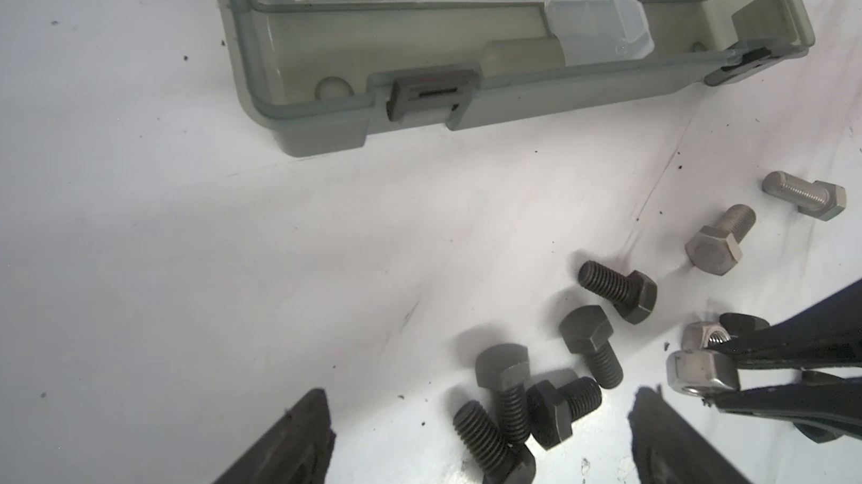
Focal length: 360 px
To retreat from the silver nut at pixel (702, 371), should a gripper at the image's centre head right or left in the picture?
left

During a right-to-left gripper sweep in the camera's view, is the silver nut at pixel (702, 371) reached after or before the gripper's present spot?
before

